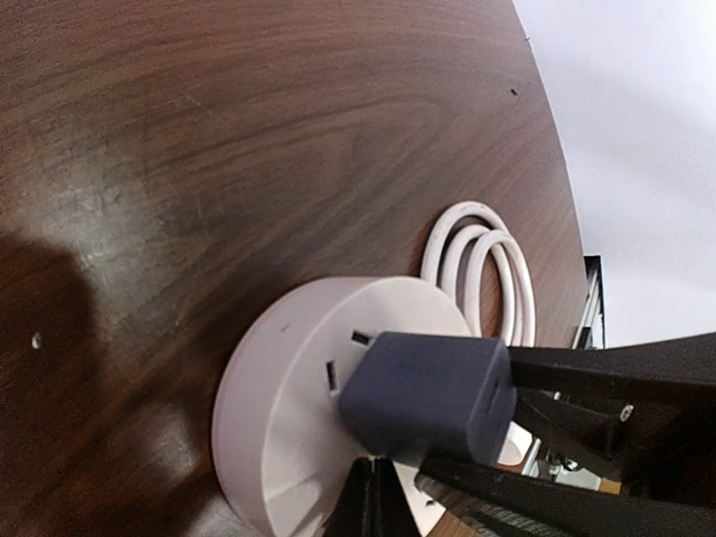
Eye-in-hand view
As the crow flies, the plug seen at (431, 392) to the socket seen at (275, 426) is 0.035 m.
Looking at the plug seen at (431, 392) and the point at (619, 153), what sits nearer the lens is the plug seen at (431, 392).
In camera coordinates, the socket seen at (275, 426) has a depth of 0.078 m.
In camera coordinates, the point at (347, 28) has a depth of 0.136 m.
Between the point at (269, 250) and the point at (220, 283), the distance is 0.019 m.
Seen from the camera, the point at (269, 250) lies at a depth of 0.111 m.
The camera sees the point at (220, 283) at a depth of 0.099 m.
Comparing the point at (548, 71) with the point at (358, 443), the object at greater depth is the point at (548, 71).
